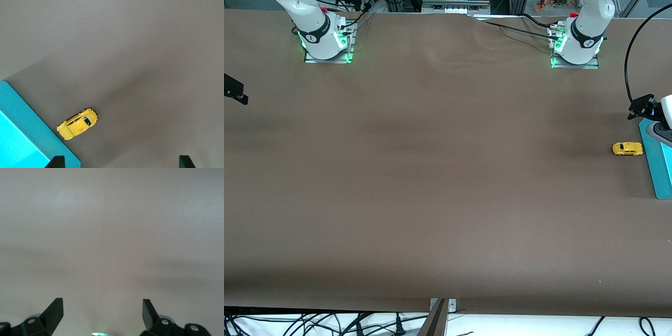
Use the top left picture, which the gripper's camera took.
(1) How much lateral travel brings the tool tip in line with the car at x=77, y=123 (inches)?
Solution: 5.1 inches left
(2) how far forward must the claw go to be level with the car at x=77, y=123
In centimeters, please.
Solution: About 30.2 centimeters
